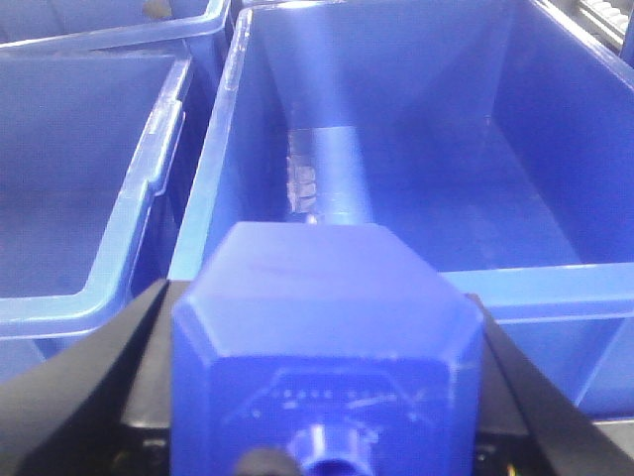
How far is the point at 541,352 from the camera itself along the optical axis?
0.275 m

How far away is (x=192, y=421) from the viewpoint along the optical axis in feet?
0.215

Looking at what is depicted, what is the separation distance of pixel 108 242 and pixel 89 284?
1.27 inches

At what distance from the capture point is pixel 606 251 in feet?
1.382

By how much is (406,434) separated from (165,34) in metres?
0.519

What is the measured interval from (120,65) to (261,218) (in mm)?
220

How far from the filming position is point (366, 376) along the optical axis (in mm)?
63

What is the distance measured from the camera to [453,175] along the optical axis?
1.912ft

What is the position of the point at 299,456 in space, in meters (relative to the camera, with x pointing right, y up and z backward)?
(-0.001, -0.030, -0.062)

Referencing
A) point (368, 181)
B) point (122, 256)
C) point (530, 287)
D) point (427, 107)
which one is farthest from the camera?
point (427, 107)

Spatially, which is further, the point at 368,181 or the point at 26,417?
the point at 368,181

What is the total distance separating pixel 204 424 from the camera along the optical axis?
0.064 metres

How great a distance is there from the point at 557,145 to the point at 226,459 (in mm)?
522

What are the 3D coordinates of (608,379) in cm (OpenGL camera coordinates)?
(18.8, -10.1, -30.5)

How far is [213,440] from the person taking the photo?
65 mm

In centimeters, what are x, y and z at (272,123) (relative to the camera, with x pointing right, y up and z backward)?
(-4.2, 12.2, -63.7)

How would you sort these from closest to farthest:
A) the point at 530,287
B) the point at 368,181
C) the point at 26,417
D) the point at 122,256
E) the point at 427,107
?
1. the point at 26,417
2. the point at 530,287
3. the point at 122,256
4. the point at 368,181
5. the point at 427,107

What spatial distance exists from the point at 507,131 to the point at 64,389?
0.635 metres

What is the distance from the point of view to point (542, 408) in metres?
0.074

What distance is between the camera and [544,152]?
1.733 ft

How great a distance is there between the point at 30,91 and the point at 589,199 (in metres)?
0.569

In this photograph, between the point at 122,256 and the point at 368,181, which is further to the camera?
the point at 368,181

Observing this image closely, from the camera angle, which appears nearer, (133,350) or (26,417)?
(26,417)
